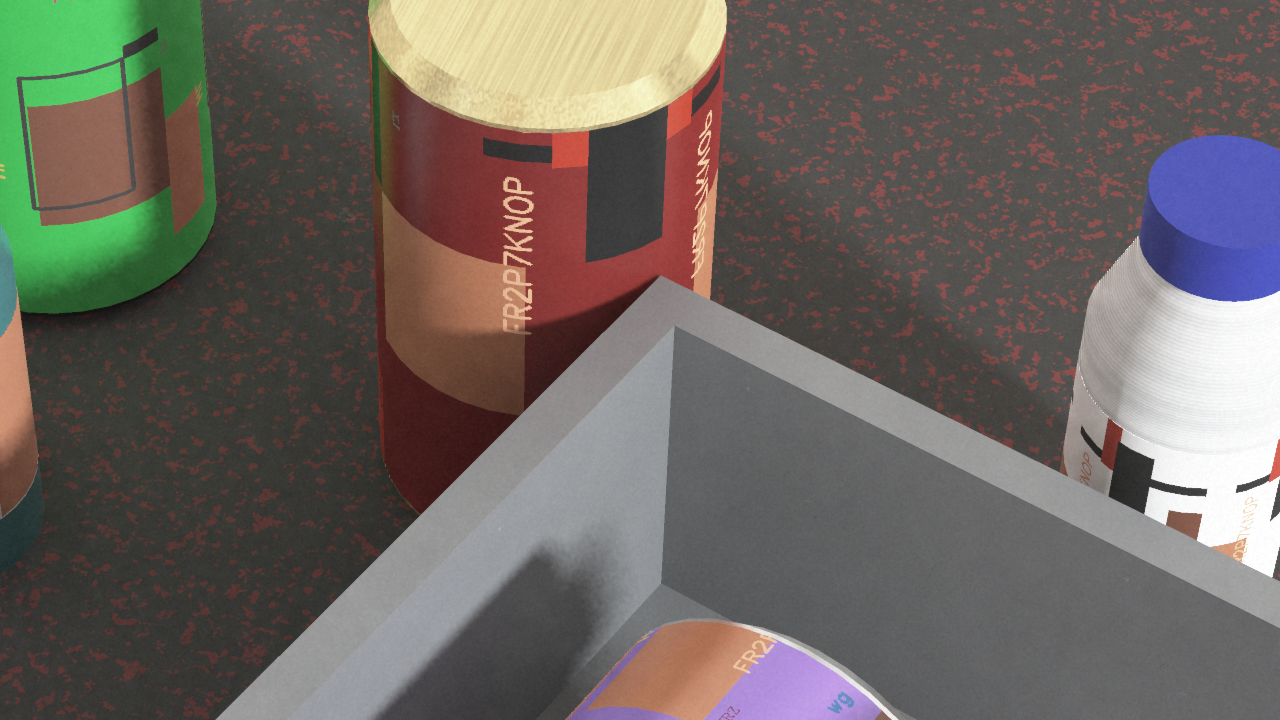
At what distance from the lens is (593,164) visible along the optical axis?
0.651 meters

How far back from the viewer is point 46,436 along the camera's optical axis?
0.749m

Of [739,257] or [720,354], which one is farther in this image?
[739,257]

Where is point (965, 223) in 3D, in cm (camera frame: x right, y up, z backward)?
(7.2, 3.0, -80.3)

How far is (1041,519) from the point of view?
642 mm

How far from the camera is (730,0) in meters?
0.855

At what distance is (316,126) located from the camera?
81.9 centimetres

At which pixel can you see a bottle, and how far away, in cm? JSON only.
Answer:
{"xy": [1190, 355], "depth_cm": 65.2}

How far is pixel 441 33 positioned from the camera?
25.78 inches

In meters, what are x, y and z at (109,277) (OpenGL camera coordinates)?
(-0.112, 0.017, -0.764)

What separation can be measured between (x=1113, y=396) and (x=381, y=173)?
0.142m

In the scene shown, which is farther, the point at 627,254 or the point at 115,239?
the point at 115,239

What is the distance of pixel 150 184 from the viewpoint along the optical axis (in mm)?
754

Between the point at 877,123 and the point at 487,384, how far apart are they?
0.553ft

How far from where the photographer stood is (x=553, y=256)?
66.6cm

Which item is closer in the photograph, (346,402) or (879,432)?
(879,432)

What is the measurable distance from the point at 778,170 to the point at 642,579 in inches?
5.39

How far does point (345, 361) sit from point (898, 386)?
4.61 inches
